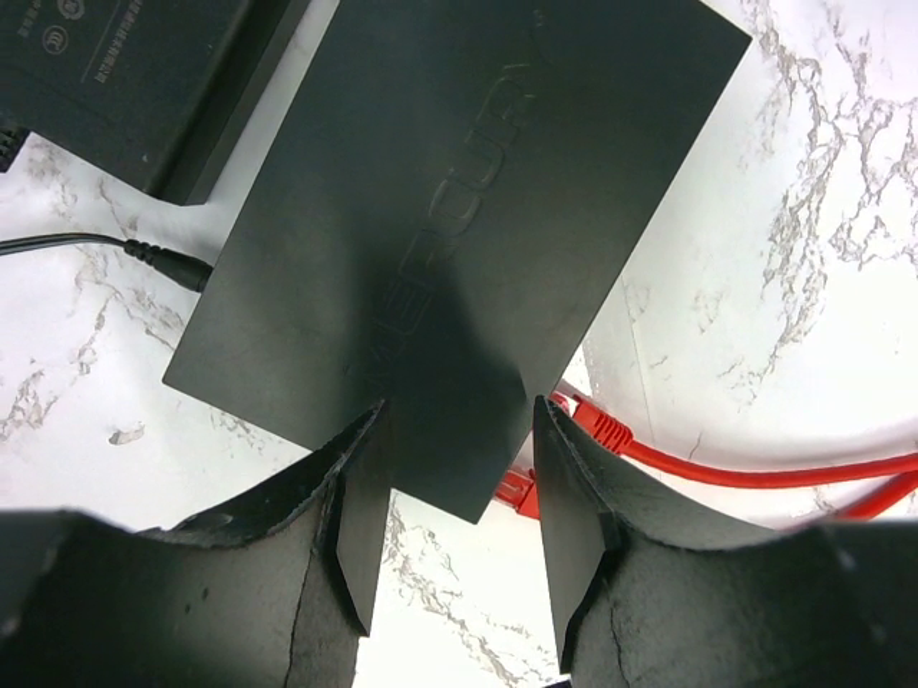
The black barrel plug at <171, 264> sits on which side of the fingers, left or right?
left

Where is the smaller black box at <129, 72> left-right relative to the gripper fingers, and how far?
left 75 mm

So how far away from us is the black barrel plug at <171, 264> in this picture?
about 154 mm

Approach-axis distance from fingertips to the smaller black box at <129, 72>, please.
about 49 mm

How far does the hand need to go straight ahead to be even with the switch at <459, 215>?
about 43 mm

